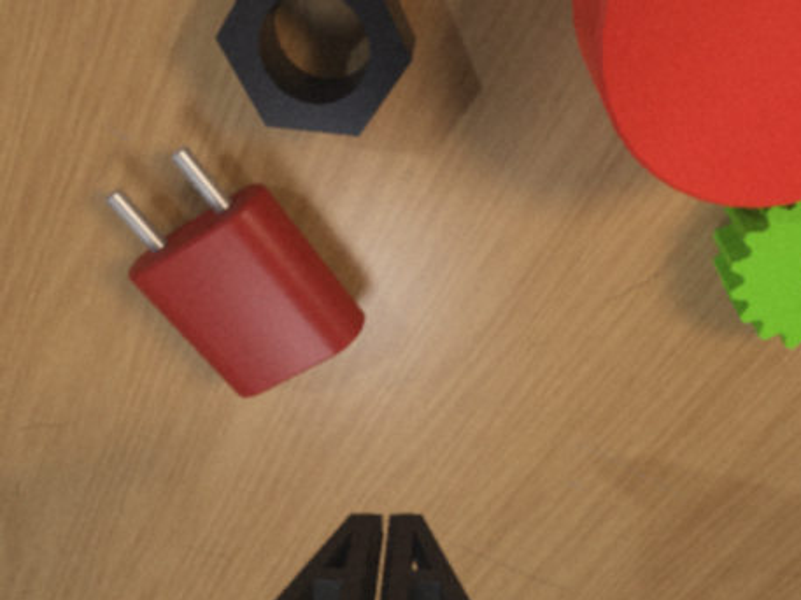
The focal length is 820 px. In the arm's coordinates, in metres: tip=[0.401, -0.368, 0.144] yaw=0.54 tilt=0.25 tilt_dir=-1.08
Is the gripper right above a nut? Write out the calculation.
Nut: at (307, 92)
Where the gripper would land: (406, 321)
Gap right in the image ≈ -0.018 m
Gap up in the image ≈ 0.061 m
Image right, in the arm's axes = (cos(yaw), sin(yaw)) = (cos(0.54), sin(0.54)) = (0.858, 0.514)
Image up, in the arm's axes = (-sin(yaw), cos(yaw)) = (-0.514, 0.858)
Move = gap right × image right + gap up × image up = -0.018 × (0.858, 0.514) + 0.061 × (-0.514, 0.858) = (-0.047, 0.043) m
Goal = tip + move = (0.401, -0.368) + (-0.047, 0.043) = (0.354, -0.325) m
Distance to move = √((-0.047)² + 0.043²) = 0.064 m
Lined up (within 0.02 m)? 0.064 ≥ 0.02, so no
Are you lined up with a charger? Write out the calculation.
Charger: at (242, 285)
Where the gripper would land: (406, 321)
Gap right in the image ≈ -0.035 m
Gap up in the image ≈ 0.020 m
Image right, in the arm's axes = (cos(yaw), sin(yaw)) = (cos(0.54), sin(0.54)) = (0.858, 0.514)
Image up, in the arm's axes = (-sin(yaw), cos(yaw)) = (-0.514, 0.858)
Move = gap right × image right + gap up × image up = -0.035 × (0.858, 0.514) + 0.020 × (-0.514, 0.858) = (-0.040, -0.001) m
Goal = tip + move = (0.401, -0.368) + (-0.040, -0.001) = (0.361, -0.369) m
Distance to move = √((-0.040)² + (-0.001)²) = 0.040 m
Lined up (within 0.02 m)? 0.040 ≥ 0.02, so no
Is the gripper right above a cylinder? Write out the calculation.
Cylinder: at (747, 92)
Where the gripper would land: (406, 321)
Gap right in the image ≈ 0.061 m
Gap up in the image ≈ 0.071 m
Image right, in the arm's axes = (cos(yaw), sin(yaw)) = (cos(0.54), sin(0.54)) = (0.858, 0.514)
Image up, in the arm's axes = (-sin(yaw), cos(yaw)) = (-0.514, 0.858)
Move = gap right × image right + gap up × image up = 0.061 × (0.858, 0.514) + 0.071 × (-0.514, 0.858) = (0.016, 0.092) m
Goal = tip + move = (0.401, -0.368) + (0.016, 0.092) = (0.417, -0.276) m
Distance to move = √(0.016² + 0.092²) = 0.093 m
Lined up (within 0.02 m)? 0.093 ≥ 0.02, so no
